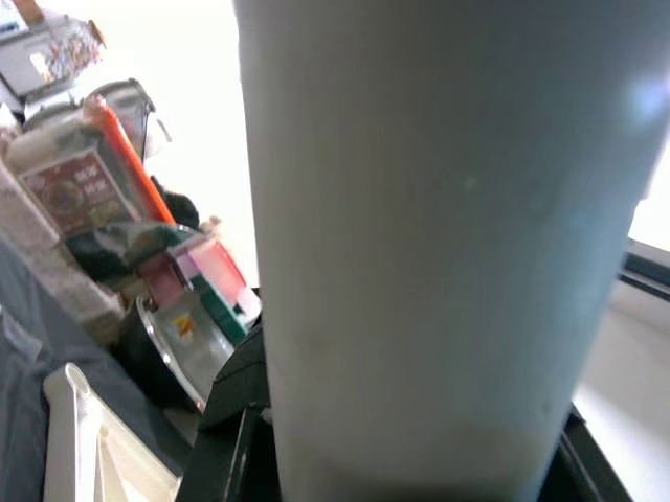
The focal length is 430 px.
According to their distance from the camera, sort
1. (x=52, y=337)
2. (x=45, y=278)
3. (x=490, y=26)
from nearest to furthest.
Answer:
(x=490, y=26), (x=52, y=337), (x=45, y=278)

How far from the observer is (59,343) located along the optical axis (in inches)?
27.39

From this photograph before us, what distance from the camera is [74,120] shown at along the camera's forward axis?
1.102m

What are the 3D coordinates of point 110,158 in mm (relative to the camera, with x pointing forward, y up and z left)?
(1121, 246, 606)

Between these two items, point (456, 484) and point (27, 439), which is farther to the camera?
point (27, 439)

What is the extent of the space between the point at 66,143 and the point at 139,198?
0.217 metres

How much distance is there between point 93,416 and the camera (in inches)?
22.97

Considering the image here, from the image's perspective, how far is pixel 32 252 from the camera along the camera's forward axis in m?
1.075

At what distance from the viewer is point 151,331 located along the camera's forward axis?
1.077m

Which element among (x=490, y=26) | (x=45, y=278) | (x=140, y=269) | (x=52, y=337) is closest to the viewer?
(x=490, y=26)

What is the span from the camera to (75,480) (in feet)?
1.635

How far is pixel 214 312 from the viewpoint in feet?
3.796

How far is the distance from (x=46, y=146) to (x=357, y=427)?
50.03 inches

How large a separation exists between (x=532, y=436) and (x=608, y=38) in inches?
1.89

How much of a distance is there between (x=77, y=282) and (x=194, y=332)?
352 millimetres

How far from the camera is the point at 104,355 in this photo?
881mm

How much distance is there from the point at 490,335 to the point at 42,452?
1.938 feet

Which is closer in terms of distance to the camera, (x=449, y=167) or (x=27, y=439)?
(x=449, y=167)

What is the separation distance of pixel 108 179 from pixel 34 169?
0.161 metres

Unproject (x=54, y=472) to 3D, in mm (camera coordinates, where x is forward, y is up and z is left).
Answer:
(476, -246, 319)

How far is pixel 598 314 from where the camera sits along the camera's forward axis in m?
0.055

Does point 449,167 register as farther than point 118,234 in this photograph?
No

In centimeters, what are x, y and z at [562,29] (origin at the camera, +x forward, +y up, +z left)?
(3.9, 2.0, -2.0)
